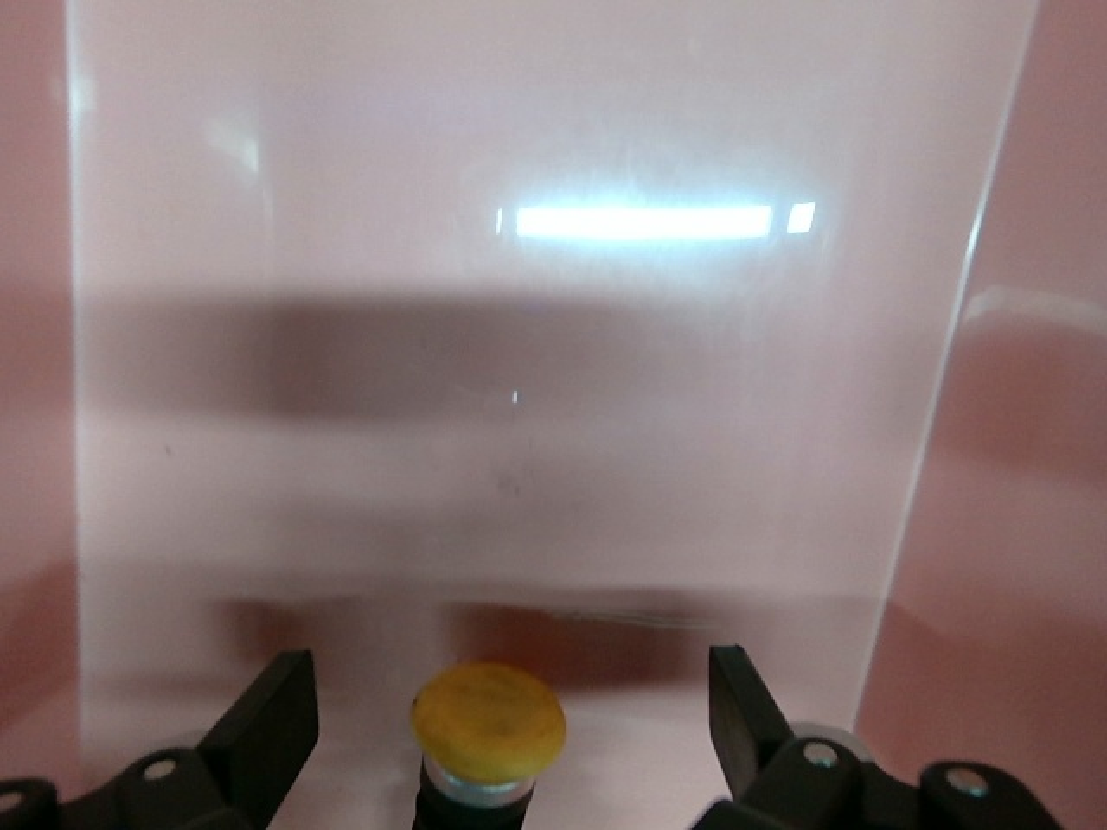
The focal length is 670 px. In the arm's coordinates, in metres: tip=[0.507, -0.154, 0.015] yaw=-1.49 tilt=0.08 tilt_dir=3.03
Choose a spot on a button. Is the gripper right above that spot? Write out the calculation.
Button: at (488, 727)
Spot straight below the gripper: (518, 620)
Offset right in the image: about -0.006 m
Offset up in the image: about -0.014 m
Image right, in the arm's axes = (cos(yaw), sin(yaw)) = (cos(-1.49), sin(-1.49)) = (0.081, -0.997)
Image up, in the arm's axes = (-sin(yaw), cos(yaw)) = (0.997, 0.081)
Move = offset right * image right + offset up * image up = -0.006 * (0.081, -0.997) + (-0.014) * (0.997, 0.081) = (-0.014, 0.005) m
Goal = tip + move = (0.507, -0.154) + (-0.014, 0.005) = (0.493, -0.149) m
Length of the move = sqrt((-0.014)^2 + 0.005^2) = 0.015 m
Lined up (within 0.02 m)? 0.015 < 0.02, so yes
